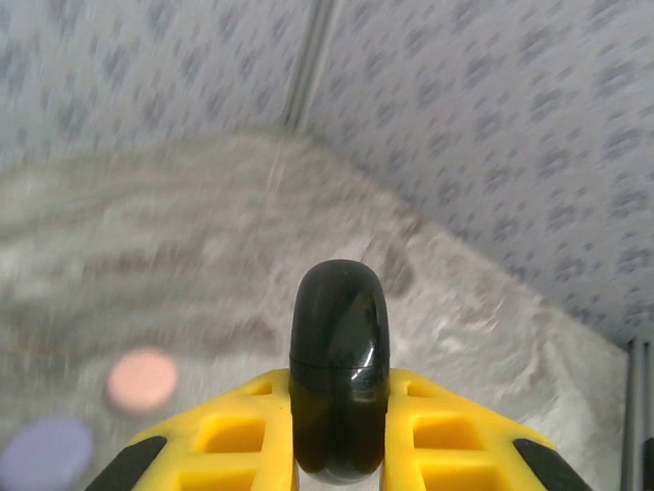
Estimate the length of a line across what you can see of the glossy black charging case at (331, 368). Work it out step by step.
Actual size ≈ 1.9 cm
Endpoints: (289, 368), (389, 368)
Apparent size = 389 - 289 = 100 px
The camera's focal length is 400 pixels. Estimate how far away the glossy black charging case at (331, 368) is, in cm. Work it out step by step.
Distance from the camera = focal length × actual size / apparent size = 400 × 1.9 / 100 = 7.6 cm
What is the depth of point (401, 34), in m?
0.677
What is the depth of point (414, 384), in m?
0.080
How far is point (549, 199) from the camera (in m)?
0.628
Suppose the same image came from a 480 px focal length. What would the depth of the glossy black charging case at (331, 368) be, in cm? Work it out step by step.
Distance from the camera = focal length × actual size / apparent size = 480 × 1.9 / 100 = 9.1 cm
